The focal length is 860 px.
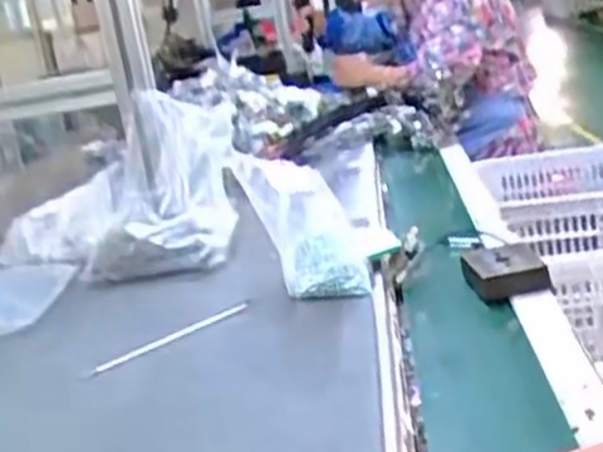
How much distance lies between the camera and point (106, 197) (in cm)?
105.1

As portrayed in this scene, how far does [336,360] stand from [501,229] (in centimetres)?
91.0

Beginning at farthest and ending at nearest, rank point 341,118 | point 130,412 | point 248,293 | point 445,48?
point 445,48
point 341,118
point 248,293
point 130,412

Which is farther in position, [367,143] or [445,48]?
[445,48]

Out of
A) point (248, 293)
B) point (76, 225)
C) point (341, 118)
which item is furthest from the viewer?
point (341, 118)

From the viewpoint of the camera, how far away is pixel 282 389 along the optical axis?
0.632 meters

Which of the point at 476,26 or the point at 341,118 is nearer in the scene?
the point at 341,118

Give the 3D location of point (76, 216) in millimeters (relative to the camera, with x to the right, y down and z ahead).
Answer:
(-267, -11, 1024)

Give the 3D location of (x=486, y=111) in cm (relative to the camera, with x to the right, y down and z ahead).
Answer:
(41.6, -25.8, 192.9)

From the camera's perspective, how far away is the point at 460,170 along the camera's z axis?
1.463 metres

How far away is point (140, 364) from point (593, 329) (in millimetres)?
780

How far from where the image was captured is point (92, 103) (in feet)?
3.182

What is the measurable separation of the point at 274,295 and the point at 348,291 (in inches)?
2.80

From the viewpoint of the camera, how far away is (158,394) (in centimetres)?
64.5

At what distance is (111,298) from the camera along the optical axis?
0.875m

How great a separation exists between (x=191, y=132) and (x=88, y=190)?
14.9 cm

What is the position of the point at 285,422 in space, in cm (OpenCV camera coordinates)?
(-1.1, 13.4, 59.0)

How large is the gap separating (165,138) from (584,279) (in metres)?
0.655

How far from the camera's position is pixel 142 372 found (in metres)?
0.696

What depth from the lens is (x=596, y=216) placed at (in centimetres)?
150.6

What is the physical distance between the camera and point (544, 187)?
1.811 metres

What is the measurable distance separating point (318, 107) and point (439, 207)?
330 millimetres
